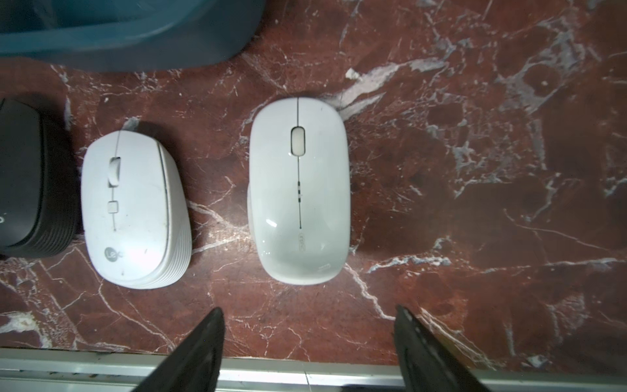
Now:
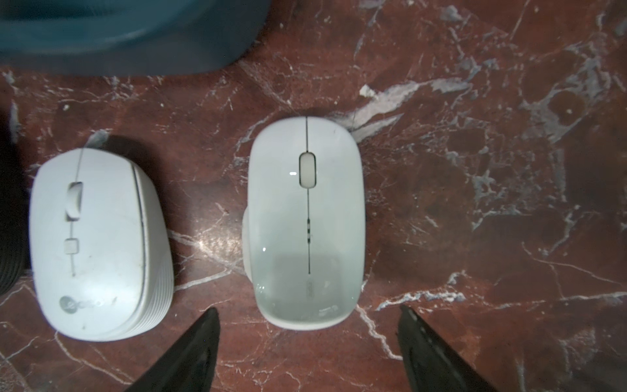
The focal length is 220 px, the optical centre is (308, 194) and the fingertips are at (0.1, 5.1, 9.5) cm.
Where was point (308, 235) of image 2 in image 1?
[298, 195]
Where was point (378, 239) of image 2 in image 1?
[367, 207]
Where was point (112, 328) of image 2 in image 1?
[143, 275]
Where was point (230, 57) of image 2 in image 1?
[233, 51]
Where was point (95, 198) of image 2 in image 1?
[130, 169]
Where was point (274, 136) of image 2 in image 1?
[270, 114]
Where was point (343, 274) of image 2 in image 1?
[331, 233]
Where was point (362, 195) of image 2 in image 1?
[346, 163]
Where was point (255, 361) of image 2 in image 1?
[262, 317]
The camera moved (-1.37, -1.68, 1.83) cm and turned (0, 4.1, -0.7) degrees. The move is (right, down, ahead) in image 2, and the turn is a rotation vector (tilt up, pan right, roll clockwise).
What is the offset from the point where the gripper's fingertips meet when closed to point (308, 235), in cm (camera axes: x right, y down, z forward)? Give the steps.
Match in image 1: (298, 195)
Lens distortion: small, but non-square pixels can throw off triangulation
Depth by eye ≈ 9.9 cm
Right of the camera = (x − centre x) × depth ÷ focal length = (308 − 308) × 9.9 ÷ 220 = 0.0 cm
Down from the camera = (y − centre y) × depth ÷ focal length = (235 − 194) × 9.9 ÷ 220 = 1.8 cm
Offset = (right, down, depth) − fingertips = (0.0, 1.8, 9.9) − (0.1, 5.1, 9.5) = (-0.1, -3.3, 0.4) cm
Would closing now pinch that exact spot? no
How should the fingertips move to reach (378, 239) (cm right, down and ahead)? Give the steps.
Match in image 1: (367, 207)
Lens distortion: small, but non-square pixels can throw off triangulation
Depth by eye ≈ 13.4 cm
Right of the camera = (x − centre x) × depth ÷ focal length = (378 − 308) × 13.4 ÷ 220 = 4.3 cm
Down from the camera = (y − centre y) × depth ÷ focal length = (239 − 194) × 13.4 ÷ 220 = 2.7 cm
Offset = (right, down, depth) − fingertips = (4.3, 2.7, 13.4) − (0.1, 5.1, 9.5) = (4.2, -2.4, 3.9) cm
Would closing now pinch that exact spot? no
